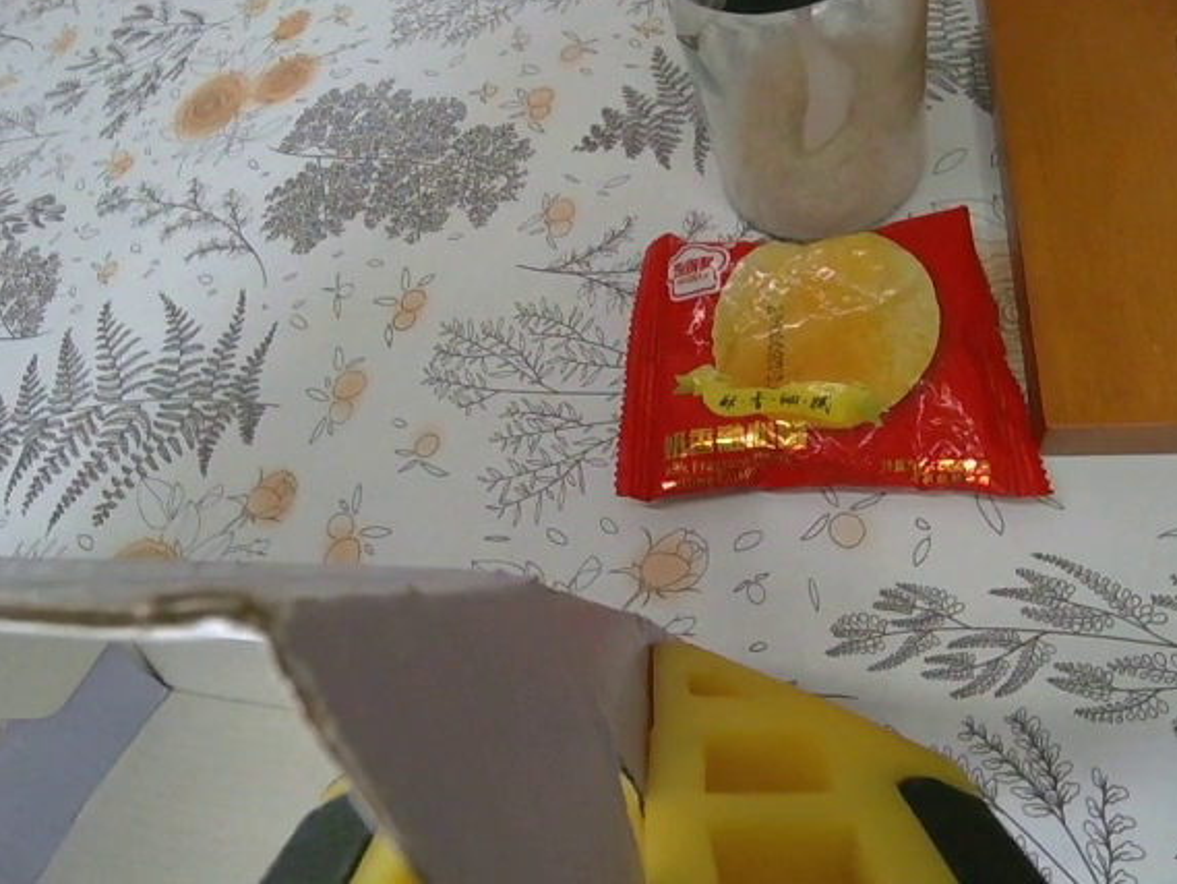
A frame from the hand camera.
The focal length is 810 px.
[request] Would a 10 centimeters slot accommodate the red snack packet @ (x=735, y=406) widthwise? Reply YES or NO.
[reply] YES
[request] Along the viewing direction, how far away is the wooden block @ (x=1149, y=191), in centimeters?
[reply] 20.6 centimeters
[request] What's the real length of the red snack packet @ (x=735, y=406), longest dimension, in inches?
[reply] 4.0 inches
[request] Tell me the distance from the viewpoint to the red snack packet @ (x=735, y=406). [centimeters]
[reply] 21.5 centimeters
